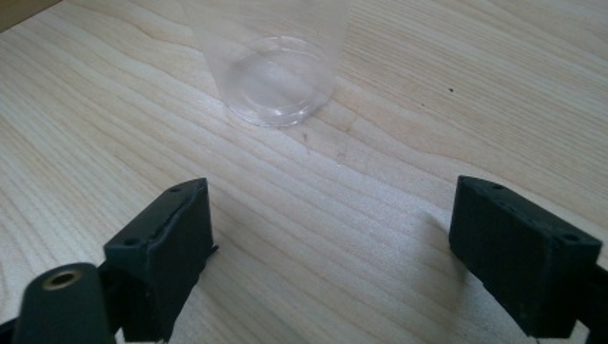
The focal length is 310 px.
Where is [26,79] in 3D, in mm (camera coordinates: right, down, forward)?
(-123, -42, 138)

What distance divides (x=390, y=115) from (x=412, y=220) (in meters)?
0.045

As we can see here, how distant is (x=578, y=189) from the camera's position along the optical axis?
0.112 m

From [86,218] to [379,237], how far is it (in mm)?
100

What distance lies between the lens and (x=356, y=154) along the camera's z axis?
0.119 m

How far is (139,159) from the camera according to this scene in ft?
0.387

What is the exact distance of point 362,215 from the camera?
10.7cm

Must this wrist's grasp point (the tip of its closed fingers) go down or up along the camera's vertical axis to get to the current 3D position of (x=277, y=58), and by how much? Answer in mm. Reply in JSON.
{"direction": "up", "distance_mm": 43}

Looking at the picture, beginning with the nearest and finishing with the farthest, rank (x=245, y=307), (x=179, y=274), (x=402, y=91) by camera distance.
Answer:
(x=179, y=274)
(x=245, y=307)
(x=402, y=91)

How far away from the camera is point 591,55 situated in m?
0.145

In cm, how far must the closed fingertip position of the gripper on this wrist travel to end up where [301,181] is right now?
1.1

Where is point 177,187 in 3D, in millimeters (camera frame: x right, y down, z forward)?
(-34, 4, 85)

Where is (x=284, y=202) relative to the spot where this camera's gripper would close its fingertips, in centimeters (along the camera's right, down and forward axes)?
(-1.5, 0.2, -0.3)

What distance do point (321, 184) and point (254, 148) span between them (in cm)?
3.0

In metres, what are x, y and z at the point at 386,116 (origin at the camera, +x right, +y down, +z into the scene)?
(0.034, -0.023, 0.128)

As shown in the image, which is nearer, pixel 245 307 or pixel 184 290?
pixel 184 290

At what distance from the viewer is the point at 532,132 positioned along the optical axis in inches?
4.88

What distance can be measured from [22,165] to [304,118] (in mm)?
109

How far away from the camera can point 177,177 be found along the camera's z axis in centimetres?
11.4

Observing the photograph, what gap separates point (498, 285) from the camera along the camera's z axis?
0.072 m

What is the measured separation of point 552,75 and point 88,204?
199 millimetres

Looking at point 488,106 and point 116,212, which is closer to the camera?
point 116,212

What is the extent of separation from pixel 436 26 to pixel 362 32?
3.8 centimetres

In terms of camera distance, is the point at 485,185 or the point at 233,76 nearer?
the point at 485,185

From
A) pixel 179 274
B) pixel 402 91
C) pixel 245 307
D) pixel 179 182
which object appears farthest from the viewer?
pixel 402 91

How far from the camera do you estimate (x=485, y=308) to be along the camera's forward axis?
9.3cm

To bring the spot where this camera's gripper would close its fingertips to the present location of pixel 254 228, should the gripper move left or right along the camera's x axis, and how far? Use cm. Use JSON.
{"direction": "left", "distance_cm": 2.5}
